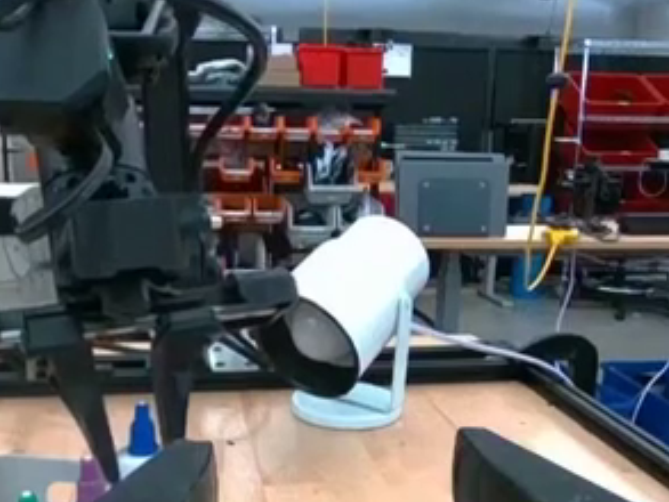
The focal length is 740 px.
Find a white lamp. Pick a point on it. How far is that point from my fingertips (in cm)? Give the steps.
Where the fingertips would meet: pixel (338, 455), depth ≈ 10.9 cm
White lamp: pixel (361, 277), depth ≈ 58.7 cm
Forward = object depth - fingertip depth = 58.7 - 10.9 = 47.8 cm
Right of the fingertips ≈ 6.4 cm
Down from the fingertips ≈ -6.0 cm
Straight-line distance = sqrt(forward^2 + right^2 + down^2) = sqrt(47.8^2 + 6.4^2 + (-6.0)^2) = 48.6 cm
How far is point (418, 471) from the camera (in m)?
0.550
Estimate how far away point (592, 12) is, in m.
4.508
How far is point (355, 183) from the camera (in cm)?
212.7
